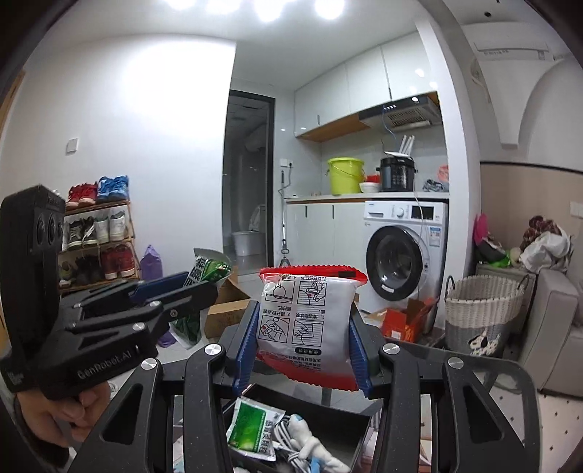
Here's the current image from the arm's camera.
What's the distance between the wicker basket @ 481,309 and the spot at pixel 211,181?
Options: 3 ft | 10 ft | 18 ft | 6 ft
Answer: 6 ft
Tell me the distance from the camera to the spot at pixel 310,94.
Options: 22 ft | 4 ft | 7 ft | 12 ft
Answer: 7 ft
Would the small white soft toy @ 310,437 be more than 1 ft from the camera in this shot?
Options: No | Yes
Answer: No
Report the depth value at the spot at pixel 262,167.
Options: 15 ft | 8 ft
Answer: 8 ft
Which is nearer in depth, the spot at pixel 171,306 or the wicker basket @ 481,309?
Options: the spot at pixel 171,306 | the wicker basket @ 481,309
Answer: the spot at pixel 171,306
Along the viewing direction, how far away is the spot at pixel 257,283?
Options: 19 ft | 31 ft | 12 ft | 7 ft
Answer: 7 ft
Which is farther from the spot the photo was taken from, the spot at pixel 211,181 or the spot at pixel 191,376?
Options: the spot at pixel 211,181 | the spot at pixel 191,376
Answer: the spot at pixel 211,181
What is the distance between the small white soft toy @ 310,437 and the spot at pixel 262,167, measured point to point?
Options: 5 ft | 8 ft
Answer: 8 ft
